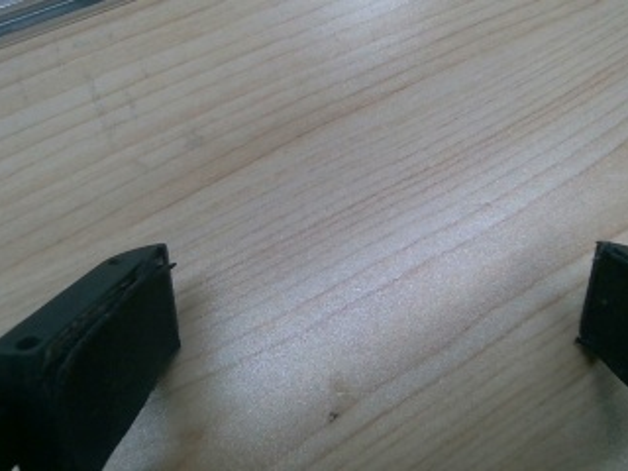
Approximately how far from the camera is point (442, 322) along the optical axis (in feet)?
0.317

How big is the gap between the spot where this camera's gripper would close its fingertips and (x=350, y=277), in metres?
0.012

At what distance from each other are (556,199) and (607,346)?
0.045 metres

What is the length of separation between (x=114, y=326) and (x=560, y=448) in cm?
8.9

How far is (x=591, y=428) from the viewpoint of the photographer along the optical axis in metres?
0.085

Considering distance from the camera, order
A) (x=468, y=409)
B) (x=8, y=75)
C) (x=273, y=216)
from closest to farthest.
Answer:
(x=468, y=409)
(x=273, y=216)
(x=8, y=75)

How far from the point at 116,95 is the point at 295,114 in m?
0.054

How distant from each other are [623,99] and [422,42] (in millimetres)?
62

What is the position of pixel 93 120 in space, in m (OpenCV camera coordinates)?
(-0.064, -0.033, 0.126)

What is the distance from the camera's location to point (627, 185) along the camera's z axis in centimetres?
10.8

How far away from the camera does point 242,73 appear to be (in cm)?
13.2

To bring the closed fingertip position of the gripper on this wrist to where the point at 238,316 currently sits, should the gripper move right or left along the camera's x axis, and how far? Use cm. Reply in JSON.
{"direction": "left", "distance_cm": 3.2}

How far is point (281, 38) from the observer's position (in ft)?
0.449

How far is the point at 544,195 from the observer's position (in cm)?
10.9

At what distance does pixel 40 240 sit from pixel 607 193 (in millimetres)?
147

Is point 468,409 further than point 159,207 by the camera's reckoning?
No

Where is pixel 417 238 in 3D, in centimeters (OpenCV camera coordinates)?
(2.6, 0.1, 10.6)

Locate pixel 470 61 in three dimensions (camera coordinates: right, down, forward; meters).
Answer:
(0.048, -0.054, 0.129)

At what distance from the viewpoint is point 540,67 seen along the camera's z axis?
0.127 metres

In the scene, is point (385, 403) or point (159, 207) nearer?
point (385, 403)

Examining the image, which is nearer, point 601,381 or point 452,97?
point 601,381

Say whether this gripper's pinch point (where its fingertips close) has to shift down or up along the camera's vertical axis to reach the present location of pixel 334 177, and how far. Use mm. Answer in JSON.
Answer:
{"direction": "up", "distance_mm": 23}

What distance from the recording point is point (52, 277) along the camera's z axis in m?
0.107

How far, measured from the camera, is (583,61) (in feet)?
0.417

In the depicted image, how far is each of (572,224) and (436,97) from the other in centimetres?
5.2

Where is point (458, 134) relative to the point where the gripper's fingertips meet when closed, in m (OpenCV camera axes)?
(0.026, -0.036, 0.005)

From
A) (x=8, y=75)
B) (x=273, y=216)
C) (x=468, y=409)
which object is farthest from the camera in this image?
(x=8, y=75)
